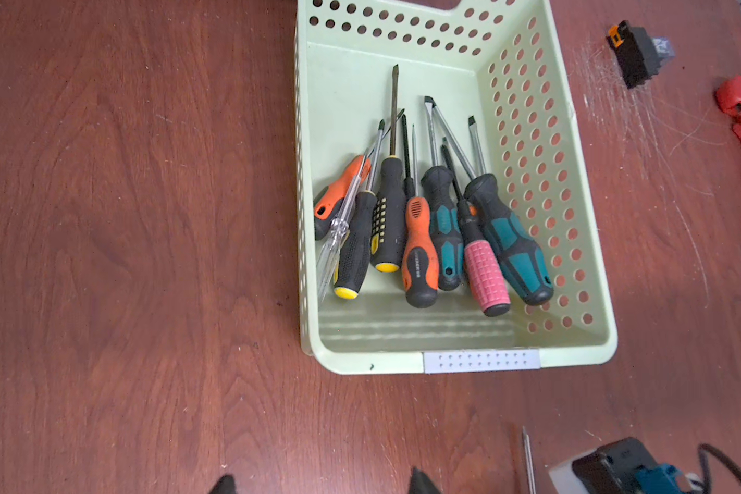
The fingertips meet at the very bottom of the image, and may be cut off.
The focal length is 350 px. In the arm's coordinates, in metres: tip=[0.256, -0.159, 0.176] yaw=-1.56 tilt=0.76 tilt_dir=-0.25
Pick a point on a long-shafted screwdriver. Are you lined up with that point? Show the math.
Long-shafted screwdriver: pixel (446, 236)
Spot straight below the gripper: (273, 419)
Offset right in the image: about 0.135 m
Offset up in the image: about 0.132 m
Image right, in the arm's axes = (cos(yaw), sin(yaw)) = (cos(-1.56), sin(-1.56)) = (0.011, -1.000)
Image up, in the arm's axes = (-sin(yaw), cos(yaw)) = (1.000, 0.011)
Move = offset right * image right + offset up * image up = 0.135 * (0.011, -1.000) + 0.132 * (1.000, 0.011) = (0.133, -0.134) m
Goal = tip + move = (0.256, -0.159) + (0.133, -0.134) = (0.389, -0.293) m
Distance to move = sqrt(0.133^2 + (-0.134)^2) = 0.189 m
Lined up (within 0.02 m)? 0.189 >= 0.02, so no
